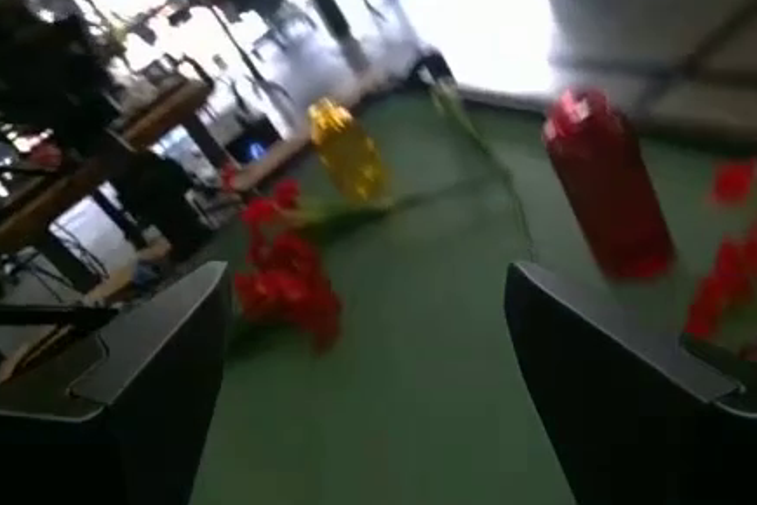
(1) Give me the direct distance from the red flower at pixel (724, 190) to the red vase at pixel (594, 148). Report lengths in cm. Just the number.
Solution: 13.5
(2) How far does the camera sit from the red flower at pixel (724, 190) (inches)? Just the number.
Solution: 15.0
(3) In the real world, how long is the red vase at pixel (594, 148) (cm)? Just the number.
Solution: 12.7
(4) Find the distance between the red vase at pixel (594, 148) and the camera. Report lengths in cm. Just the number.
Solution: 32.1
